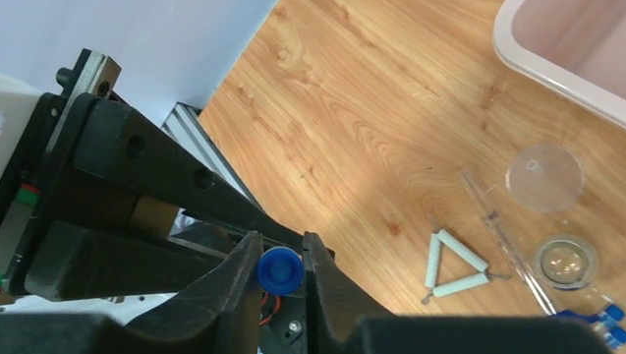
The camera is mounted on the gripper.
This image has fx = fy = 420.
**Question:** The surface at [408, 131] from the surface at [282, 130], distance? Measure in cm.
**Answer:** around 17.5 centimeters

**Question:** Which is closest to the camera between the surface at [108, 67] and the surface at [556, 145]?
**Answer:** the surface at [108, 67]

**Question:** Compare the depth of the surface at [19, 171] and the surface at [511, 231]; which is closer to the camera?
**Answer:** the surface at [19, 171]

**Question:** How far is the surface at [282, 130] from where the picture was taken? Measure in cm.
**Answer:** around 56.8 centimeters

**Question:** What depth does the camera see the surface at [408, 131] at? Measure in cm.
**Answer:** around 47.2 centimeters

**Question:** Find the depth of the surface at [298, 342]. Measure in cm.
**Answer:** around 50.7 centimeters

